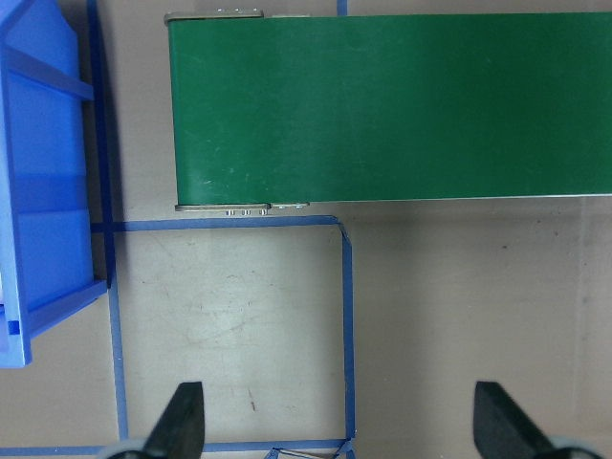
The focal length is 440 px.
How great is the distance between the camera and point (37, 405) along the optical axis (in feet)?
1.523

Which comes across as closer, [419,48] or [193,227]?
[419,48]

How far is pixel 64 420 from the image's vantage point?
0.466m

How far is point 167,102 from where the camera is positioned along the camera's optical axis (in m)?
0.432

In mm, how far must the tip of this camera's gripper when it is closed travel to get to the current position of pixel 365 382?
325

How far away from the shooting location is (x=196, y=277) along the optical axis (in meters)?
0.452

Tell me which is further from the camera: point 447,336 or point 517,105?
point 447,336

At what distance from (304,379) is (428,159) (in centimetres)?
25.6

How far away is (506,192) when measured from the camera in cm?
37.4

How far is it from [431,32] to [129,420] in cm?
47.6

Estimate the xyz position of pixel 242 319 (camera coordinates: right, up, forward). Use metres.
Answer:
(-0.068, -0.091, 0.457)

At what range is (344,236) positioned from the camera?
1.472ft

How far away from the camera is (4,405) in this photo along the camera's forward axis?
0.464m

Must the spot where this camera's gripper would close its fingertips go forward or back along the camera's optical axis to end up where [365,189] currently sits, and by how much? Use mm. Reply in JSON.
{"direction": "forward", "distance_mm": 213}

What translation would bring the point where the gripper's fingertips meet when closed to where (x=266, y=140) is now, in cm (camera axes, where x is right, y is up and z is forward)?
(-4.8, 13.4, 21.0)

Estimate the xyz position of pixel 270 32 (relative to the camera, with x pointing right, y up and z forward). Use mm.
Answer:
(-31, 161, 360)

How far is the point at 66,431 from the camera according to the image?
46.8 centimetres

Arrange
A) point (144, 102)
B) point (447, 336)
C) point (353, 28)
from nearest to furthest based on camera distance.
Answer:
point (353, 28) → point (144, 102) → point (447, 336)

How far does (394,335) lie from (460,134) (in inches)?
8.35

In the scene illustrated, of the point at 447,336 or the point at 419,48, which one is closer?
the point at 419,48

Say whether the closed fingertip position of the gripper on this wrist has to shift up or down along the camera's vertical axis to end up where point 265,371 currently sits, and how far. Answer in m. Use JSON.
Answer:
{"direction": "down", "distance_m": 0.089}

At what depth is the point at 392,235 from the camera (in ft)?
1.471

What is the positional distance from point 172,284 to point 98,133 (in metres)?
0.165

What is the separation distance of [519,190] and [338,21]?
206 millimetres

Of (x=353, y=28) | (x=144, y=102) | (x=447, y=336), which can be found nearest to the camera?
(x=353, y=28)

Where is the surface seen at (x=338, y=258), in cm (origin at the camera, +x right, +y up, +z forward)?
(3.1, -2.8, 45.1)

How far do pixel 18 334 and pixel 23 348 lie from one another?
1.1cm
